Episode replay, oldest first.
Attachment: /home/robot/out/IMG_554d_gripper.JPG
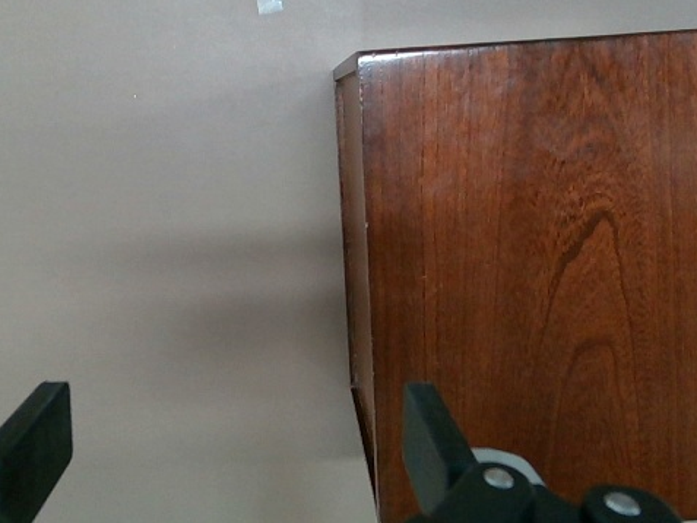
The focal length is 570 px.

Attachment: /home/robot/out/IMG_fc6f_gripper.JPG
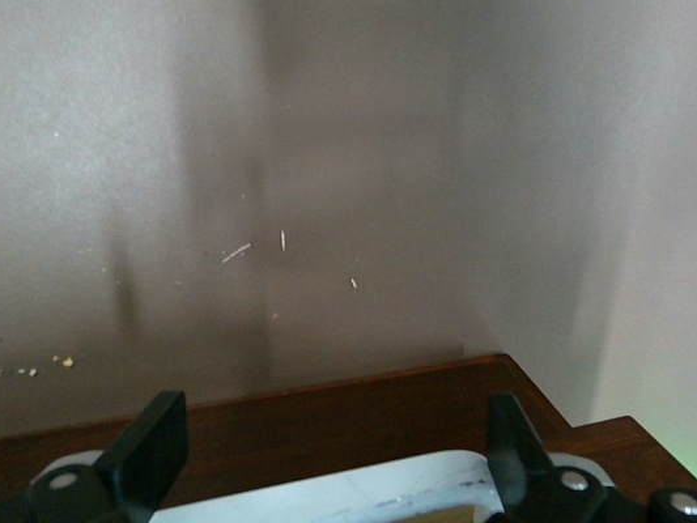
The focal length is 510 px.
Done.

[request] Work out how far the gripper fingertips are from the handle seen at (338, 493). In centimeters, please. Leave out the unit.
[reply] 4.2
